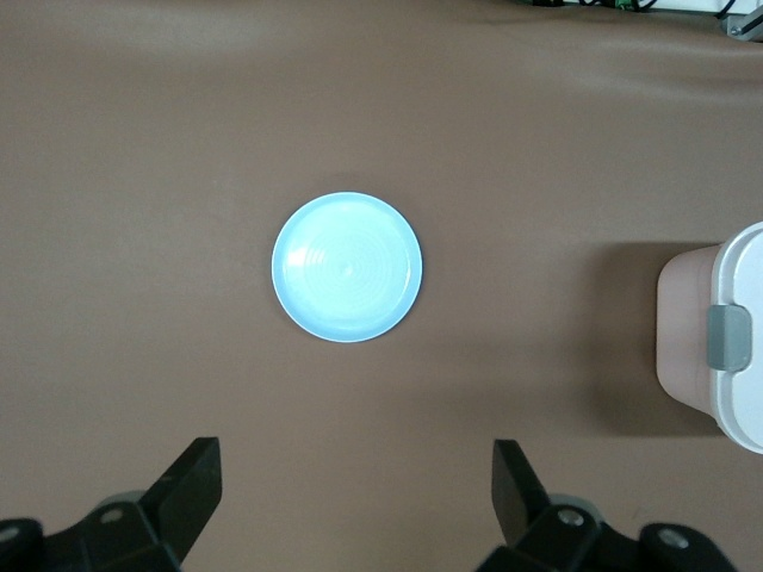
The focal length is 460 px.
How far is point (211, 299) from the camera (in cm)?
58.0
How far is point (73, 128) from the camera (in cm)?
57.1
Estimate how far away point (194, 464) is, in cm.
13.0
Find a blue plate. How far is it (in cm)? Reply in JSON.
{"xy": [346, 253], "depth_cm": 58.1}
